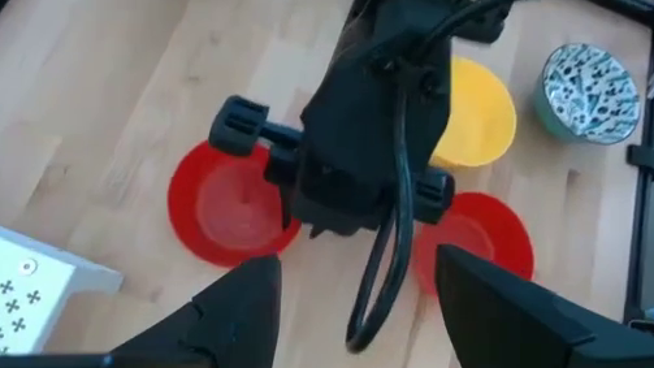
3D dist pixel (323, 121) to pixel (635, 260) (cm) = 46.6
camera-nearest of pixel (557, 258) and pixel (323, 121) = pixel (323, 121)
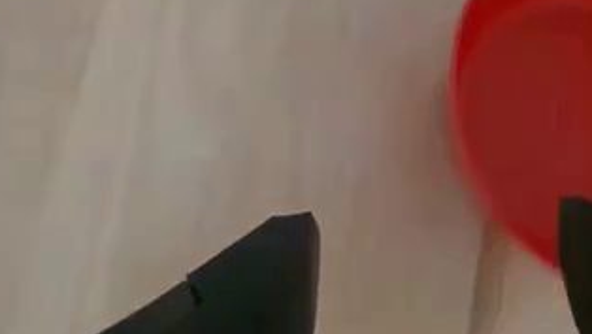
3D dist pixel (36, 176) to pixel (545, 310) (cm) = 16.9
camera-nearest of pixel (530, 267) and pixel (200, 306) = pixel (200, 306)
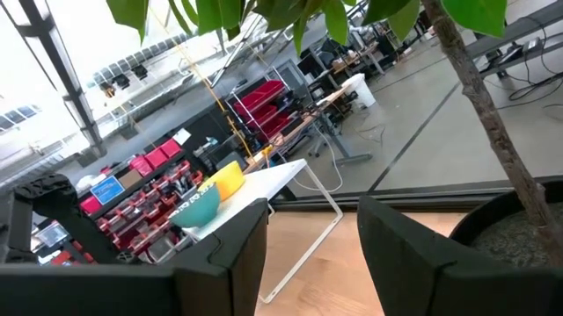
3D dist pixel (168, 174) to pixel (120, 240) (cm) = 60.0
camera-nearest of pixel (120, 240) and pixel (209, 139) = pixel (120, 240)
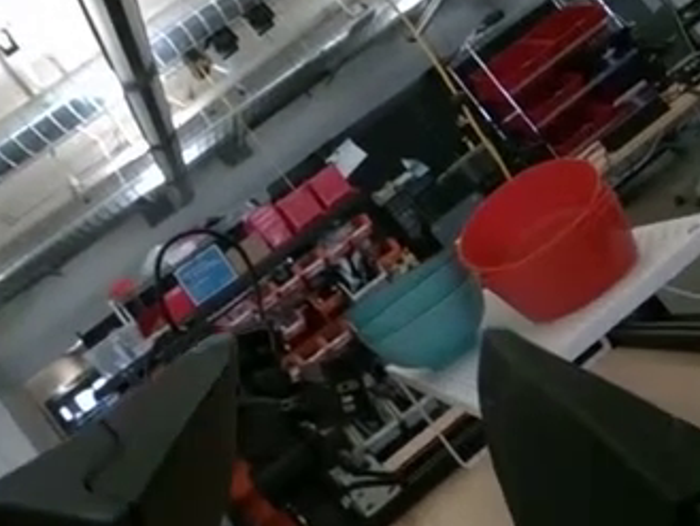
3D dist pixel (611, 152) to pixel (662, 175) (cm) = 129.2
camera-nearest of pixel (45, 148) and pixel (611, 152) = pixel (611, 152)
